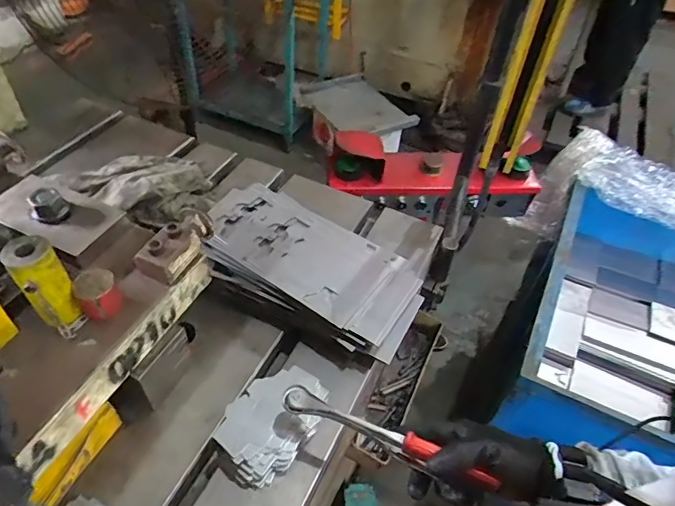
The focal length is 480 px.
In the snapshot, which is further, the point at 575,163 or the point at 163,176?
the point at 575,163

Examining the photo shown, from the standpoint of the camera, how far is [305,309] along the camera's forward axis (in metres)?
0.61

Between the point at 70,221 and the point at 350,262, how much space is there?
348 mm

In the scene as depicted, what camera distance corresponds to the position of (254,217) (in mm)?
713

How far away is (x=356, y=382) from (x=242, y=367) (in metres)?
0.15

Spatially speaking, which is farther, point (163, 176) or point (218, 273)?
point (163, 176)

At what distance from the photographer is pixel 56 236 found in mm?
541

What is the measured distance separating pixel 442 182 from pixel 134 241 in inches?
36.89

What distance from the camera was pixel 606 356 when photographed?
139.2 cm

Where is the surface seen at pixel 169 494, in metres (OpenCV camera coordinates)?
(-0.177, 0.255, 0.506)

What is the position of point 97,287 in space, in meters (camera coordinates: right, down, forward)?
(-0.238, 0.034, 0.477)

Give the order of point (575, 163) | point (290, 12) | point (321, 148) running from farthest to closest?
point (321, 148), point (290, 12), point (575, 163)

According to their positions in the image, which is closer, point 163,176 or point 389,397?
point 163,176

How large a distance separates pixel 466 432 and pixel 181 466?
30.1cm

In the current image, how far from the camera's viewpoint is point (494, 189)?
4.285ft

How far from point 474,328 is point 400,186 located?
0.84 meters

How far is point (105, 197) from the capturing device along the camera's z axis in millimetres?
750

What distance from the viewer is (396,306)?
634 mm

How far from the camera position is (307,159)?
2899mm

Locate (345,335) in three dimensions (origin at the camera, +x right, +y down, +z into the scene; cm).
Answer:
(1.0, 10.3, 60.1)

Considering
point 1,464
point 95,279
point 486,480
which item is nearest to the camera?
point 1,464

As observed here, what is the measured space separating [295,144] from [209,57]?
0.66m

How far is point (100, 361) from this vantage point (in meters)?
0.47
